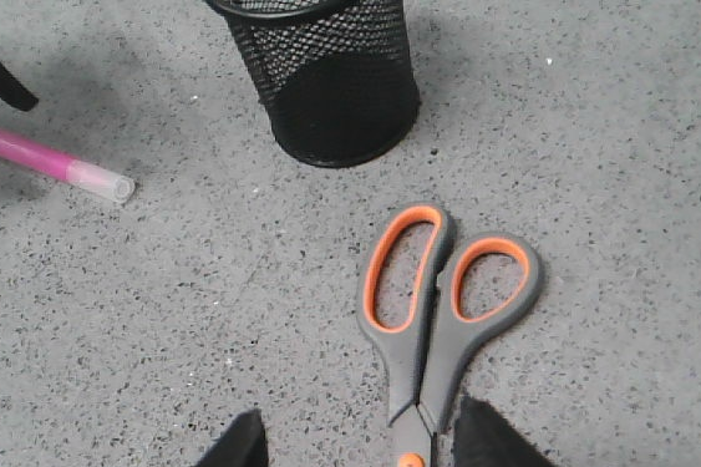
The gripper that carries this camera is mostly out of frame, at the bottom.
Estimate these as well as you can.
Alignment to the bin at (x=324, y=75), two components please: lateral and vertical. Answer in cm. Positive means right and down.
(-1.6, -6.3)
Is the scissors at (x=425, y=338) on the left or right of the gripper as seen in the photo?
right
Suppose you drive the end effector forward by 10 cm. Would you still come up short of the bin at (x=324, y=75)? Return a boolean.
true
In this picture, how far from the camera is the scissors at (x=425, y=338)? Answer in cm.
25.8
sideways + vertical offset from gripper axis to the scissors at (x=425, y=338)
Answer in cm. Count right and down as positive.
(2.7, 4.0)
